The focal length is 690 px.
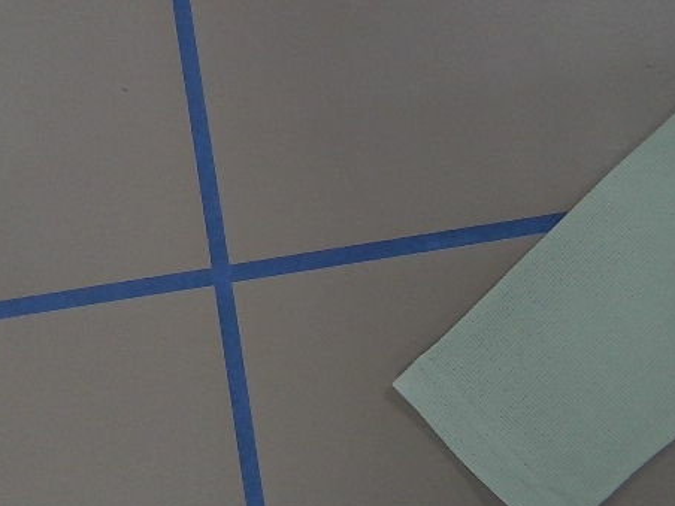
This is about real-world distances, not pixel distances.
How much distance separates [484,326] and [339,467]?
11.0 centimetres

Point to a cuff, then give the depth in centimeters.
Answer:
(499, 458), 37.3 centimeters

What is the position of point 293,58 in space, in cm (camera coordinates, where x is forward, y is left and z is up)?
(39.5, 2.5, 11.0)

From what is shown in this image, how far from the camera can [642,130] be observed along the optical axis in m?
0.392

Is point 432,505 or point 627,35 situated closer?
point 432,505

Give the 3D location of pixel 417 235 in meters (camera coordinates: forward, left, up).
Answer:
(0.386, -0.044, 0.010)

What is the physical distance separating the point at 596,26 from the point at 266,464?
30.6 cm

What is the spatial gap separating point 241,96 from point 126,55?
0.230 feet

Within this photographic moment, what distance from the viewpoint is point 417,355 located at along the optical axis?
38.0cm

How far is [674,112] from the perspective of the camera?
1.289 feet

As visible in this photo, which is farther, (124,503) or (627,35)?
(627,35)

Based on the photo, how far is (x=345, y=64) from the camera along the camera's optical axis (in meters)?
0.395

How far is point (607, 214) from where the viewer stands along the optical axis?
38.7 cm

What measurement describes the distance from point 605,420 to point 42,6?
390 mm

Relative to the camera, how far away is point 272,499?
0.372 meters

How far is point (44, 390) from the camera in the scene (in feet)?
1.239

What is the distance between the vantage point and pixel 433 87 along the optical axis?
394mm
